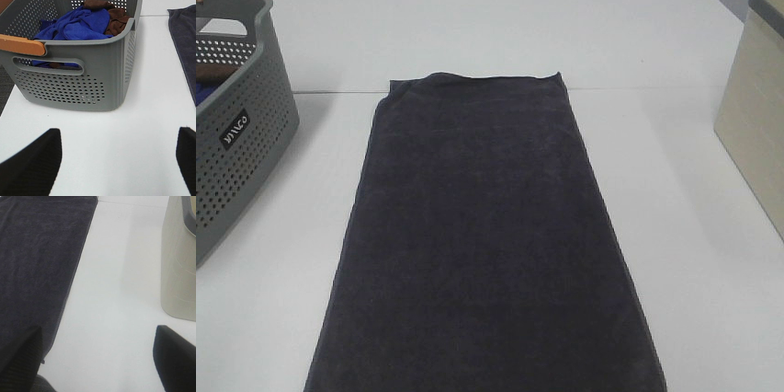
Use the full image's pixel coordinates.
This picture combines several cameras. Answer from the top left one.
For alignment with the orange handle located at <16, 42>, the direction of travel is left.
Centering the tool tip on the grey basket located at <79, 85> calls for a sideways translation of 6.9 cm left.
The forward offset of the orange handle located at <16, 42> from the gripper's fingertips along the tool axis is 19.6 cm.
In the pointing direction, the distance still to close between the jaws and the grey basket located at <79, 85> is 24.2 cm.
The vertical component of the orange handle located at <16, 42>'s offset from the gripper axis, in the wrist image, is 3.1 cm up.
